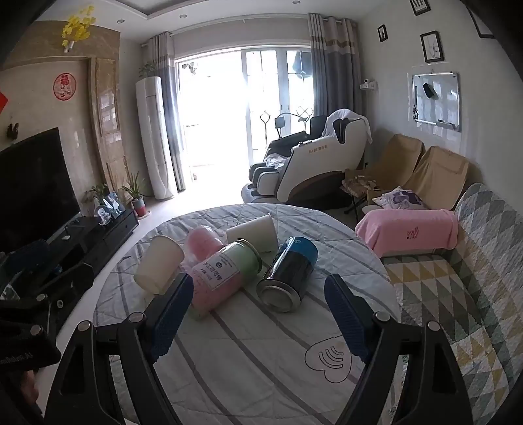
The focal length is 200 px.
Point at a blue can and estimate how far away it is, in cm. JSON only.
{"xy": [282, 288], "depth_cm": 24.2}
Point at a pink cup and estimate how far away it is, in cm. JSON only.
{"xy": [202, 242], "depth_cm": 34.1}
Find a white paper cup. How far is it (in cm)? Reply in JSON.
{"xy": [159, 267], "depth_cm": 29.9}
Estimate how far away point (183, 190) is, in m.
2.785
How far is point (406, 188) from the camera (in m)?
1.230
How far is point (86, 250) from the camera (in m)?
1.169
